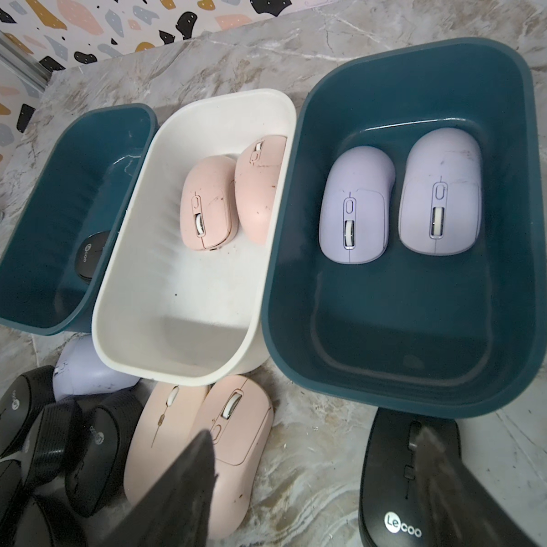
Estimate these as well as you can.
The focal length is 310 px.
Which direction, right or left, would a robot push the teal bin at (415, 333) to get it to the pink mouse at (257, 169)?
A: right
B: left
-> B: left
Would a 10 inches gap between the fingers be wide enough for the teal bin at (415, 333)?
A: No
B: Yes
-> B: Yes
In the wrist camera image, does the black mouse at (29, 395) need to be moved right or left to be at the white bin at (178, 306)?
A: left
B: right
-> B: right
